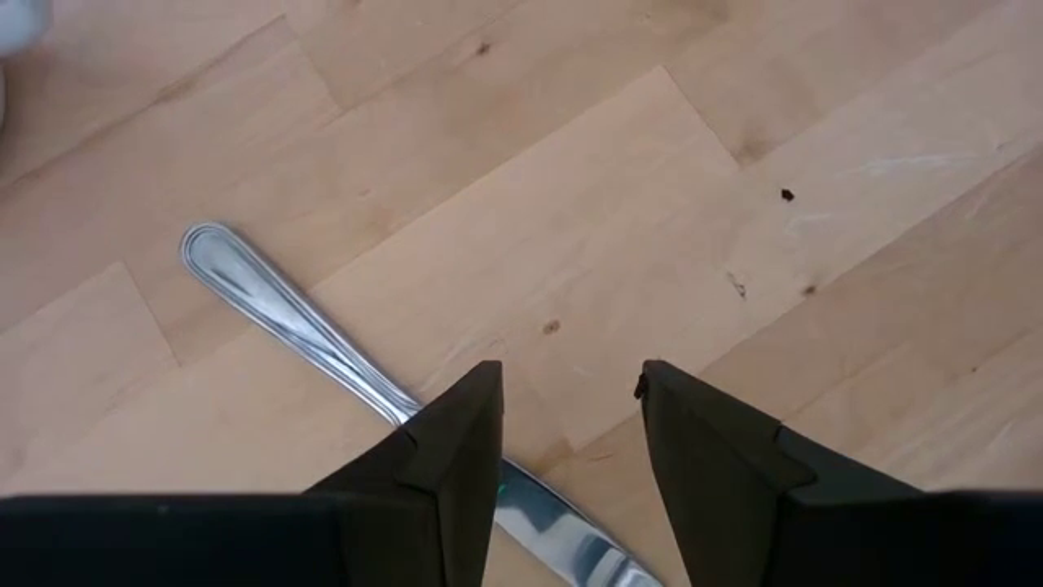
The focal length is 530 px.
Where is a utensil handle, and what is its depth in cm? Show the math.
Position in the image: (222, 260)
Edge pixels: (284, 343), (314, 307)
Apparent size = sqrt((314 - 284)^2 + (343 - 307)^2) = 47 px
Actual size: about 1.6 cm
Depth = focal length * actual size / apparent size = 530 * 1.6 / 47 = 18.0 cm
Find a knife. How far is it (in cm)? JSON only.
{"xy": [545, 522], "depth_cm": 16.5}
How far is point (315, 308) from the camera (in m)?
0.177
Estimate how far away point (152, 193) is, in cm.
18.6
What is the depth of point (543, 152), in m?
0.181
